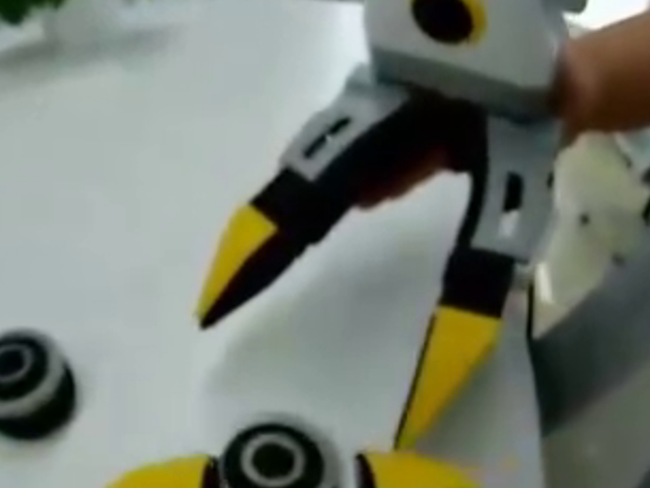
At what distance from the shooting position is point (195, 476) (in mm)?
91

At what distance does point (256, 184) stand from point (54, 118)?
0.232m

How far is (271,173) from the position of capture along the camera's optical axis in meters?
0.314

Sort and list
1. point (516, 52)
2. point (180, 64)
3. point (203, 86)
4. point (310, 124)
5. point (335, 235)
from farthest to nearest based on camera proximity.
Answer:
point (180, 64)
point (203, 86)
point (335, 235)
point (310, 124)
point (516, 52)

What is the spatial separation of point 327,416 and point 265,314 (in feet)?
0.193

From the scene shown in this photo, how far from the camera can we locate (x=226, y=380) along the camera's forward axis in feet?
0.560

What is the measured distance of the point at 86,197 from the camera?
0.857ft

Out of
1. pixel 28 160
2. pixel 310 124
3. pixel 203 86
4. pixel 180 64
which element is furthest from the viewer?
pixel 180 64

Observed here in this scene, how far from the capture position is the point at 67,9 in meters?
0.535

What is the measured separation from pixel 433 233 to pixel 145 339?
7.14 inches

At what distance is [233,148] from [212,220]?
10.2 cm

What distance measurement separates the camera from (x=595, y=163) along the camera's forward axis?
2.861 metres

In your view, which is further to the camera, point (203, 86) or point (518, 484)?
point (203, 86)

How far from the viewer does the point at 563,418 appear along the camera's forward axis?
19.2 centimetres

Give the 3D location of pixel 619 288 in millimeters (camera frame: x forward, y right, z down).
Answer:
(179, 138, 20)

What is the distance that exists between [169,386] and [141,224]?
0.115 meters

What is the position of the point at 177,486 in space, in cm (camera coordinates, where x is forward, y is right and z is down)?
(8.6, -3.1, 5.4)

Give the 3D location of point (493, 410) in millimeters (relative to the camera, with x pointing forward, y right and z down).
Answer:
(175, 73, 70)

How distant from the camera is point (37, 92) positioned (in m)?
0.423

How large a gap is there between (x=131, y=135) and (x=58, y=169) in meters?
0.077

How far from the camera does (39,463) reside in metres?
0.123

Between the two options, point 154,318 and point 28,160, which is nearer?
point 154,318

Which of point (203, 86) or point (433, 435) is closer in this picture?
point (433, 435)
